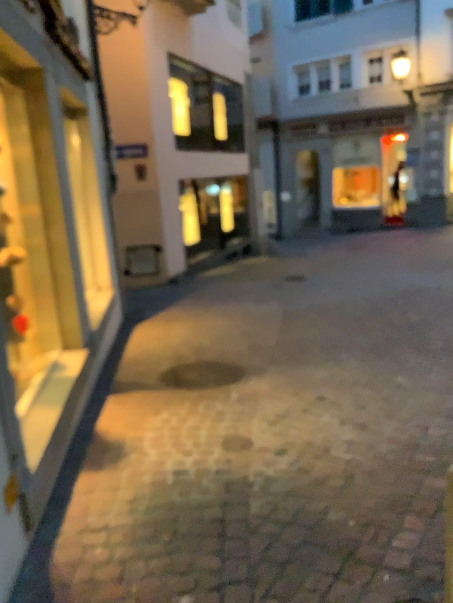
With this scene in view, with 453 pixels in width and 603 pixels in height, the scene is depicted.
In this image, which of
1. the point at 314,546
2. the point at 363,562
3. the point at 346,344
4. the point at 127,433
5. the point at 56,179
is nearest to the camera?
the point at 363,562

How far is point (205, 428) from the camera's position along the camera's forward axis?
3.13 metres

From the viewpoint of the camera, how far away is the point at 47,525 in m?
2.19

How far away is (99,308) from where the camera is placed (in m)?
4.83

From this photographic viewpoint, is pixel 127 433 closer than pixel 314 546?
No

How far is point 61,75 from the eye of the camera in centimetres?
376

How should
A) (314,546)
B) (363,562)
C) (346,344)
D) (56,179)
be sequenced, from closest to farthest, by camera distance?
(363,562) → (314,546) → (56,179) → (346,344)

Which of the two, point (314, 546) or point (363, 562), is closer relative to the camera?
point (363, 562)

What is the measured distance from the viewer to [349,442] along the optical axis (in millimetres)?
2707

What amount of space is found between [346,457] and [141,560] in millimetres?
1129

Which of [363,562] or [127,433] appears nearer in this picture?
[363,562]

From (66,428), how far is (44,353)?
1159 mm

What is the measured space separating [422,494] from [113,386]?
99.3 inches

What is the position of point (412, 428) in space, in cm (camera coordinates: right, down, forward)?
(101, 72, 273)

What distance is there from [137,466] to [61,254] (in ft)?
5.37

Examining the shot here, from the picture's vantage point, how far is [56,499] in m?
2.35

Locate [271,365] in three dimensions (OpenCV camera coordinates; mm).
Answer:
(387, 594, 4289)

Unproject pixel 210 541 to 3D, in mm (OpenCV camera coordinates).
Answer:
(-63, 998, 2051)

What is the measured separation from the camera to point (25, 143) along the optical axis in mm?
3402

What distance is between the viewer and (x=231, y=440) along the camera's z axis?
2.94m

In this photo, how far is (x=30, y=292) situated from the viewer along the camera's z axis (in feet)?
11.8

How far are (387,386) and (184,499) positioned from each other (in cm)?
172

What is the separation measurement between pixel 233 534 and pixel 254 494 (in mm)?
289
